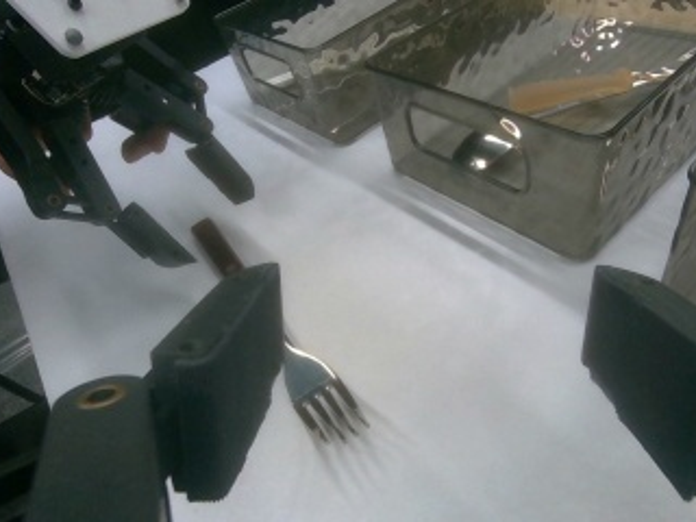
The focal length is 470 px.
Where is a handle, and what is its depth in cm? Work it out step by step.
Location: (536, 96)
Endpoints: (509, 103), (632, 75)
Apparent span = sqrt((632 - 509)^2 + (103 - 75)^2) = 126 px
Actual span: about 7.9 cm
Depth = focal length * actual span / apparent span = 470 * 7.9 / 126 = 29.5 cm
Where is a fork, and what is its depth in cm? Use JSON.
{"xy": [316, 386], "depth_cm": 22.1}
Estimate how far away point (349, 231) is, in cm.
29.4
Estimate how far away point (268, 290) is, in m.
0.090
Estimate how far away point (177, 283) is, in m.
0.294
